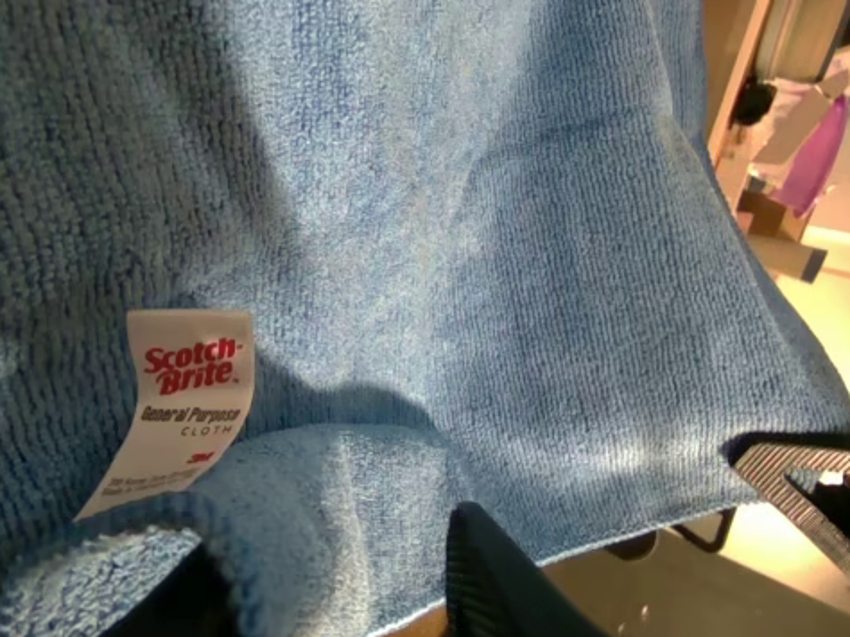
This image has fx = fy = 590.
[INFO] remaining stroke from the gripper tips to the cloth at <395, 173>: 7.7 cm
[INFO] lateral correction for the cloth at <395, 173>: right
